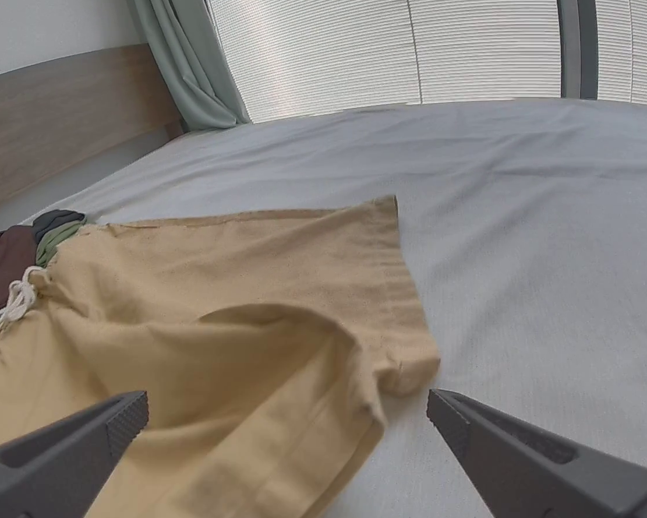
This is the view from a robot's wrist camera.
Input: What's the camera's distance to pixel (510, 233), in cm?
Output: 25.8 centimetres
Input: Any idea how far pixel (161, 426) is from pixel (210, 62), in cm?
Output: 131.4 centimetres
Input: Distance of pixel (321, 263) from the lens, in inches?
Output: 10.1 inches
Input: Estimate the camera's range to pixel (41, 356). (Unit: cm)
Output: 20.8 centimetres
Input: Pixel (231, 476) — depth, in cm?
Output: 10.8 centimetres
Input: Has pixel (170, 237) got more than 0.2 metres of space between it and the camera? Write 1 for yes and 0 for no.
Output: 1
